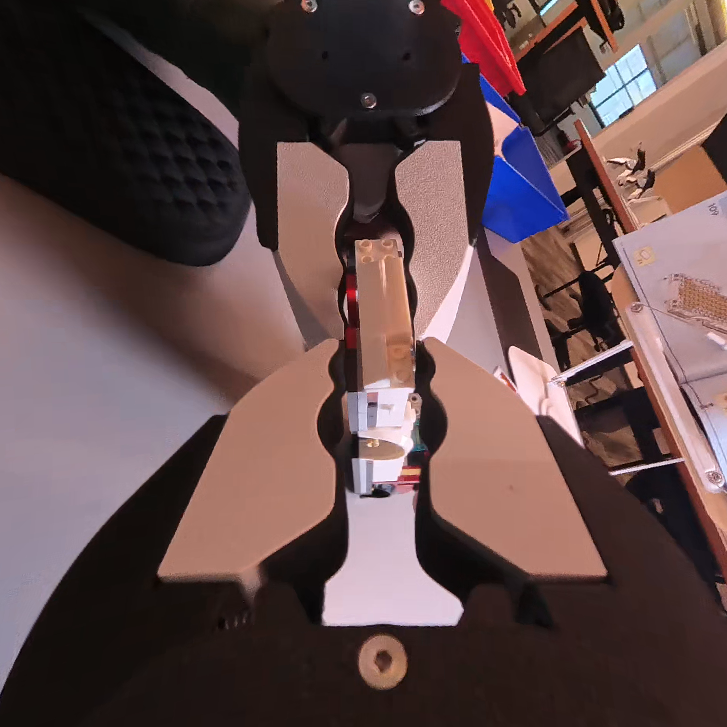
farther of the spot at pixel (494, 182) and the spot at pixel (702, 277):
spot at pixel (494, 182)
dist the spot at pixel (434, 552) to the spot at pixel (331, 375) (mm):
53
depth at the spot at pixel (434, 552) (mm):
72
